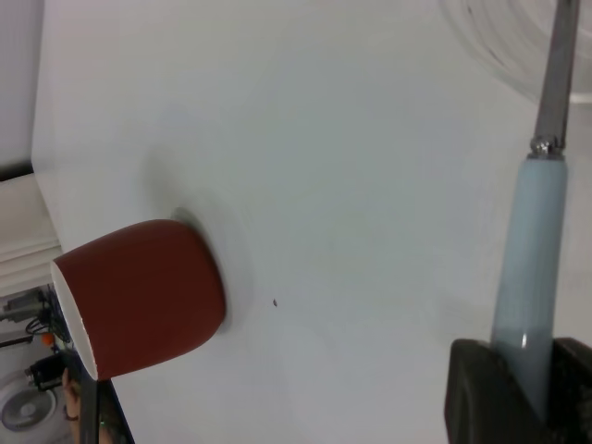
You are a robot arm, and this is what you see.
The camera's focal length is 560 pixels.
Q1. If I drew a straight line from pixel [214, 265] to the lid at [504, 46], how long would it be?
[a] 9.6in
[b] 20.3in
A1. [a] 9.6in

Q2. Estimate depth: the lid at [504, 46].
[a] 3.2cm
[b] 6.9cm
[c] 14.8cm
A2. [c] 14.8cm

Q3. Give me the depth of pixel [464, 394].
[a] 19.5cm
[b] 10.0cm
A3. [b] 10.0cm

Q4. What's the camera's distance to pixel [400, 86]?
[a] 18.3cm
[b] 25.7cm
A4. [a] 18.3cm

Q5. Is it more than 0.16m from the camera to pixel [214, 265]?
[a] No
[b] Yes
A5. [b] Yes

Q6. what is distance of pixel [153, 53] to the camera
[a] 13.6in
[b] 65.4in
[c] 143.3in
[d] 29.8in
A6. [a] 13.6in

